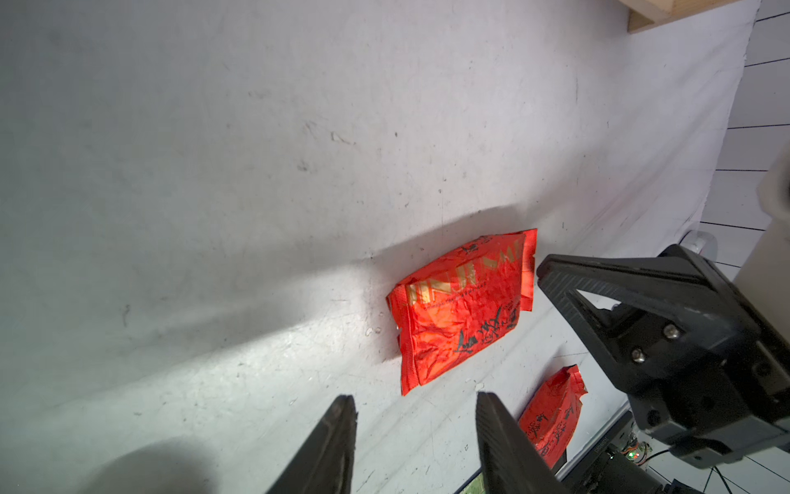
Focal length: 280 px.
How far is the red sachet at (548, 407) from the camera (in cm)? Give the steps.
Real size ~ 4.5 cm
Edges: (532, 398), (576, 424)
Apparent size = sqrt((576 - 532)**2 + (424 - 398)**2) = 51 px
Depth = focal length * real size / apparent size = 280 * 4.5 / 51 = 24.7 cm
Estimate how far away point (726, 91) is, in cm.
35.1
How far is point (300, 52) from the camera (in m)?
0.091
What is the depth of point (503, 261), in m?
0.142
